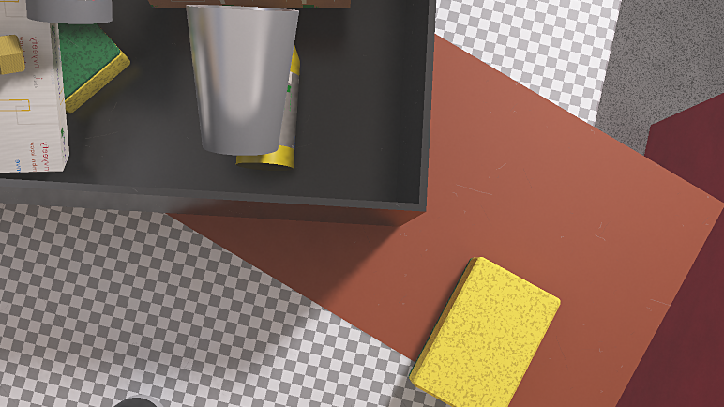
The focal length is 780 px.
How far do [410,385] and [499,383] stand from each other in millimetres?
76

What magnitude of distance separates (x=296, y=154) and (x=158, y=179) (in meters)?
0.12

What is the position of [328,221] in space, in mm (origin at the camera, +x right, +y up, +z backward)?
(-27, -15, -638)

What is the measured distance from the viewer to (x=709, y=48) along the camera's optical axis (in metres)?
1.39

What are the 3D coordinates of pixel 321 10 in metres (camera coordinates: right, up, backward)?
(-0.034, 0.163, -0.659)

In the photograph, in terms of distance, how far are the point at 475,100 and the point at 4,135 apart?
0.37 meters

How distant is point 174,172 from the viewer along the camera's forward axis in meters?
0.64

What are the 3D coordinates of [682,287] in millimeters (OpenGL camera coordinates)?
(446, -117, -1099)

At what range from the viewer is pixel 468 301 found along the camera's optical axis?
2.000 ft

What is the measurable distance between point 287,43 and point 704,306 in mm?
733

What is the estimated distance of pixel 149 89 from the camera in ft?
2.12

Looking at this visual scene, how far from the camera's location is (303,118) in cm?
65.1

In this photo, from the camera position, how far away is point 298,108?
0.65m

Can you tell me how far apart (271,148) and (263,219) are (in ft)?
0.33

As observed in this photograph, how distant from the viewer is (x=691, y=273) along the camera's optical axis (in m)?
1.08

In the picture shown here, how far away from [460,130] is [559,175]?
92mm

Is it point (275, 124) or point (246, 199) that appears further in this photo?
point (275, 124)

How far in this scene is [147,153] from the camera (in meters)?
0.64

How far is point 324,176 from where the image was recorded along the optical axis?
25.48 inches
